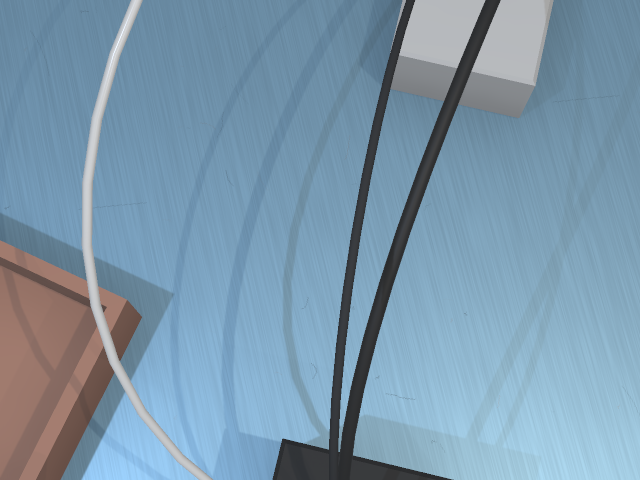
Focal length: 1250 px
point (x=461, y=338) depth value (inches) ... 26.9
point (x=431, y=462) depth value (inches) ... 26.3
point (x=41, y=447) depth value (inches) ... 24.2
point (x=571, y=355) depth value (inches) ... 26.8
